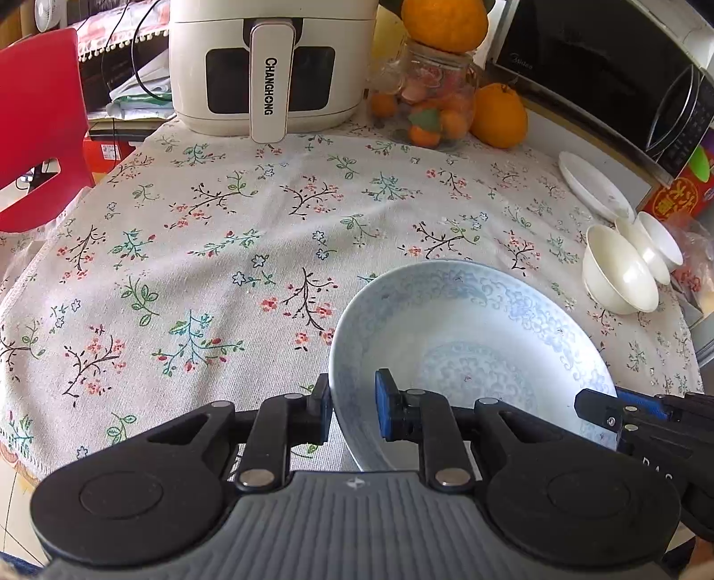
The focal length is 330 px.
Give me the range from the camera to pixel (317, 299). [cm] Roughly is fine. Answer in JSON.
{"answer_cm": 22}
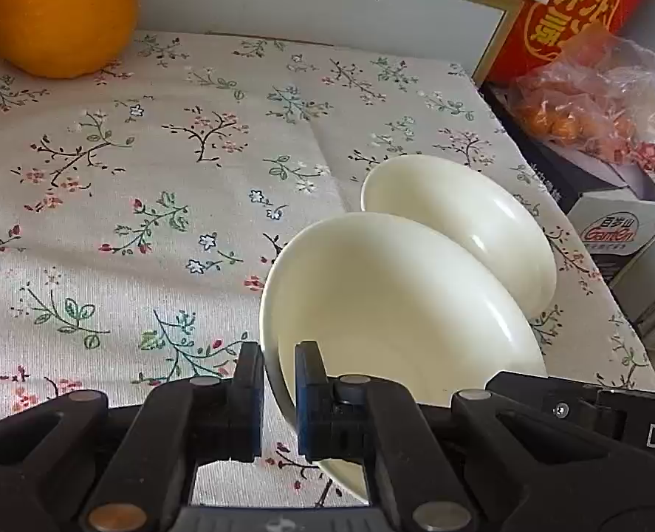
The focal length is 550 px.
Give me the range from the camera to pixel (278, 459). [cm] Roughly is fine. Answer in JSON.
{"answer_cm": 22}
